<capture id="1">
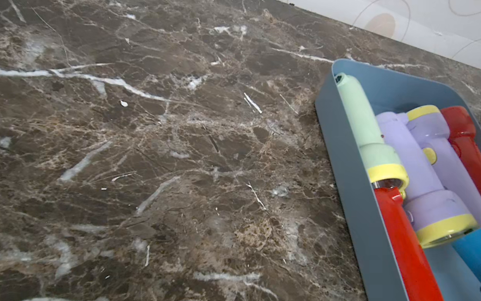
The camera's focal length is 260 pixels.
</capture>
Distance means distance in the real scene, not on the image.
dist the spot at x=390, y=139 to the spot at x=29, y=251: 29.3 cm
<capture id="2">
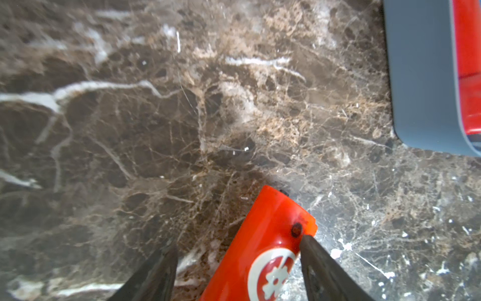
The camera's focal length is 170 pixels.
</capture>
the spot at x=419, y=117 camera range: 11.8 cm
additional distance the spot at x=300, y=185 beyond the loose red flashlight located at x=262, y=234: 3.7 cm
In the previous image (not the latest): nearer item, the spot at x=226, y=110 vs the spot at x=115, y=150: The spot at x=115, y=150
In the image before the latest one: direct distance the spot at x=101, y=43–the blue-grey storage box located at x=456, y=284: 37.7 cm
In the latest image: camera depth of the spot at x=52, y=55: 9.9 cm
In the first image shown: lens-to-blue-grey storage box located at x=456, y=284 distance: 22.8 cm
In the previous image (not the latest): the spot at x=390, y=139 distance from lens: 25.4 cm
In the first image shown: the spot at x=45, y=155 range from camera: 17.3 cm
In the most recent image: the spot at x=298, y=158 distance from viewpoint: 12.6 cm
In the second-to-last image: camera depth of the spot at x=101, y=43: 24.2 cm
